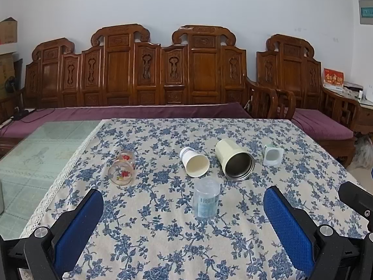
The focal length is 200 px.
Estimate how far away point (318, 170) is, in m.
0.562
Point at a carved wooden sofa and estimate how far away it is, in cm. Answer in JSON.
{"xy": [151, 81], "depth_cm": 155.6}
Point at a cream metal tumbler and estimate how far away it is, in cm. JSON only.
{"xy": [234, 159], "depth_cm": 54.9}
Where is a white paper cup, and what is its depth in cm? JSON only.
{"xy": [195, 162], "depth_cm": 54.7}
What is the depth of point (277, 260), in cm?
29.8
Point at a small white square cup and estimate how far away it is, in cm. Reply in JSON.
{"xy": [272, 156], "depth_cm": 59.9}
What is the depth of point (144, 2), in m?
1.393
